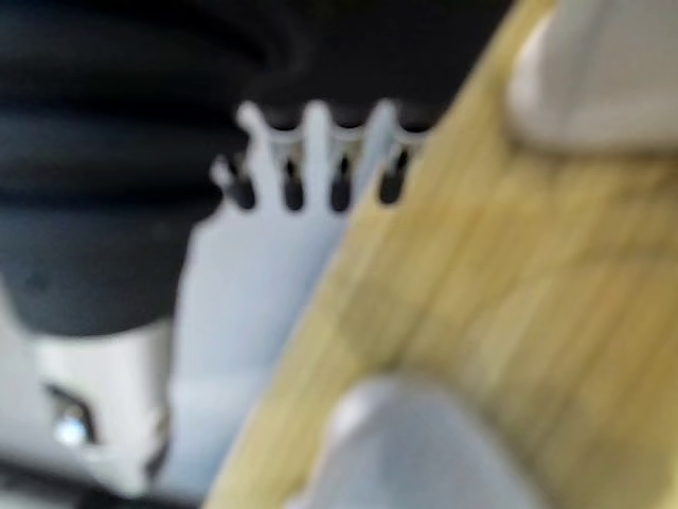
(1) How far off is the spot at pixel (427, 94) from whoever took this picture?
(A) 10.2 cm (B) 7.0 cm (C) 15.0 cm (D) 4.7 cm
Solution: B
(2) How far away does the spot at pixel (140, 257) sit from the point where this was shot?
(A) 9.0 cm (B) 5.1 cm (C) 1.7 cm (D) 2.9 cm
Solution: A
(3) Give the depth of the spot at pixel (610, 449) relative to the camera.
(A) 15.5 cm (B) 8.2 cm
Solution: A
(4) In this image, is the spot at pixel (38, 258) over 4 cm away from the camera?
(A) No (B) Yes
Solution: B
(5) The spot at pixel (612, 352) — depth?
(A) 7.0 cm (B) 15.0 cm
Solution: B
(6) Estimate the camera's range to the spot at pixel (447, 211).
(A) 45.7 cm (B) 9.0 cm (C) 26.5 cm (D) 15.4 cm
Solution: D
